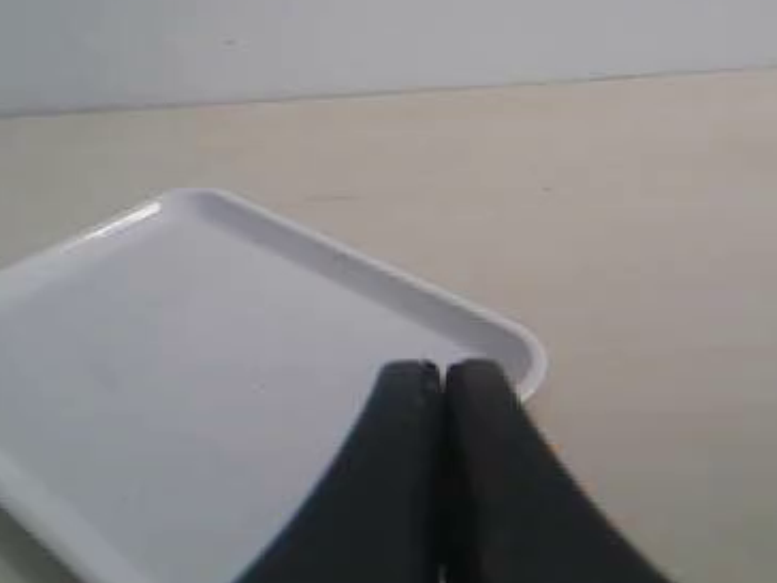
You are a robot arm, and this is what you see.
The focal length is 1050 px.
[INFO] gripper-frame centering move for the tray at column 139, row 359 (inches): left by 5.0 / down by 7.0
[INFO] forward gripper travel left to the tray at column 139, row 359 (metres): 0.306
